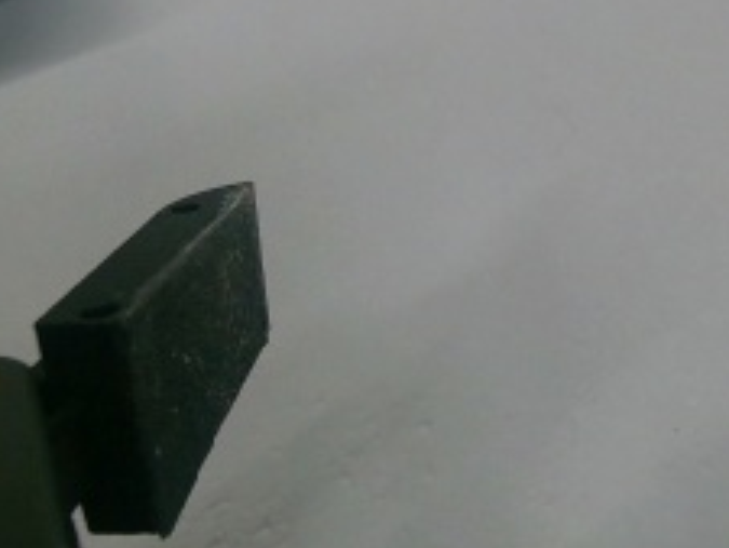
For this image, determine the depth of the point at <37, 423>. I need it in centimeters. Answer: 7.1cm
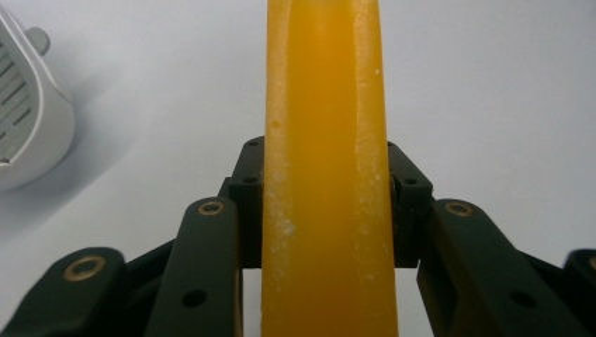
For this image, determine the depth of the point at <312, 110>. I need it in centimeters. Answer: 8.1cm
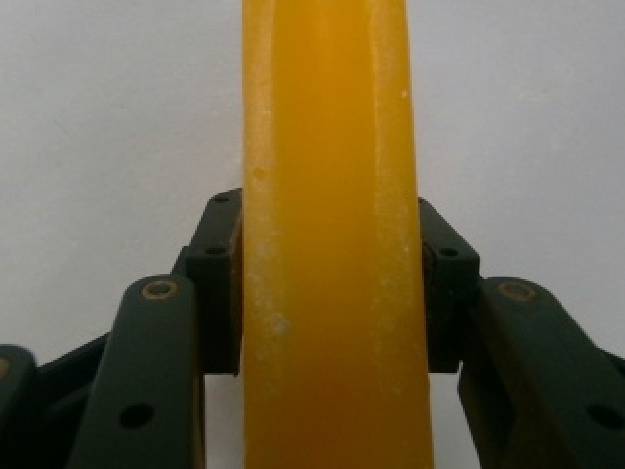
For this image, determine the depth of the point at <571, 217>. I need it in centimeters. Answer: 14.7cm
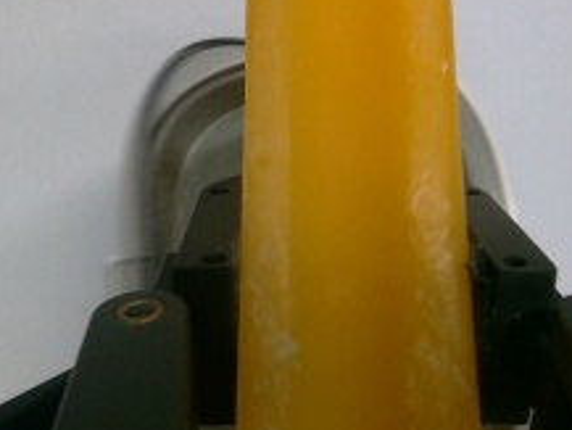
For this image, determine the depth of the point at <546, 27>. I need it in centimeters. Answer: 21.1cm
